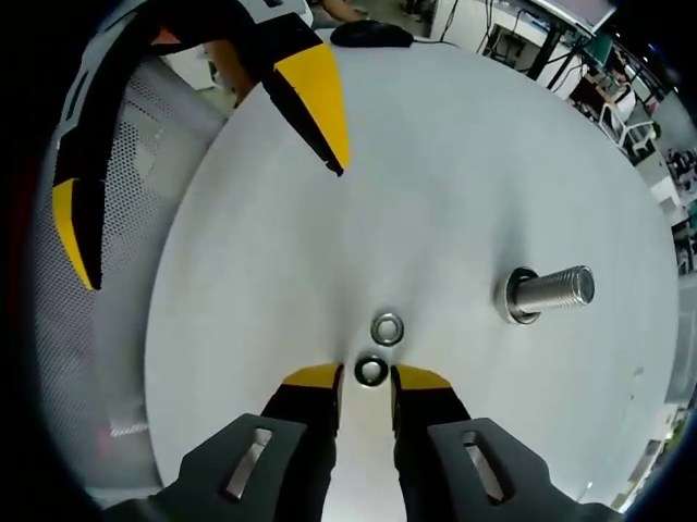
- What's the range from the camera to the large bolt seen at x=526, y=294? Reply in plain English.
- The estimated depth of the large bolt seen at x=526, y=294 from the camera is 0.102 m.
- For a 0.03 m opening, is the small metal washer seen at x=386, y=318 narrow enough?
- Yes.
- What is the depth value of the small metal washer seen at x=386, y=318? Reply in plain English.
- Along the camera's viewing axis, the small metal washer seen at x=386, y=318 is 0.126 m out.
